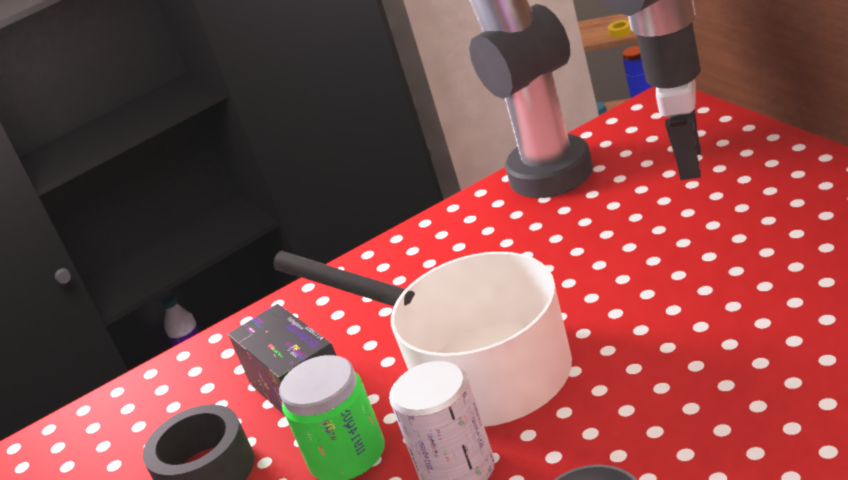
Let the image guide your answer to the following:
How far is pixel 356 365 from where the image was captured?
4.464 feet

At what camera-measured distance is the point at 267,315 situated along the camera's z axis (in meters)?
1.353

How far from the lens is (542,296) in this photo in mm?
1286

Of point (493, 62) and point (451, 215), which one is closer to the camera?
point (493, 62)

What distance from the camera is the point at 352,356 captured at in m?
1.377

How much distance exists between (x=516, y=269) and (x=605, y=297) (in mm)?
115

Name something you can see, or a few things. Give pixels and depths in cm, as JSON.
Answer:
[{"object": "jar", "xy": [331, 418], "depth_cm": 115.8}, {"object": "can", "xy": [442, 423], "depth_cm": 109.3}]

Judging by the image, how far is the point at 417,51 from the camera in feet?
6.996

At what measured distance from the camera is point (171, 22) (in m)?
2.375

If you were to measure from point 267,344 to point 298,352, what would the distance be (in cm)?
4.6

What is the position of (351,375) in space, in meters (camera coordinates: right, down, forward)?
(-0.069, 0.130, 1.173)

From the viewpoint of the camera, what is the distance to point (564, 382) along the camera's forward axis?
1237mm

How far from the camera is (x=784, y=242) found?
133.3 centimetres

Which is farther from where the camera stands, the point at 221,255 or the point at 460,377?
the point at 221,255

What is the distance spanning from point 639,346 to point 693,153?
0.681ft

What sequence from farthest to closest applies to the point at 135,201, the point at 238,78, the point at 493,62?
the point at 135,201 > the point at 238,78 > the point at 493,62

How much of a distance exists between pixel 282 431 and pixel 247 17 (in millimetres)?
1077

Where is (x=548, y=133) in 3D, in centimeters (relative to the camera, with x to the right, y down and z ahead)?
(15.5, -13.2, 152.2)
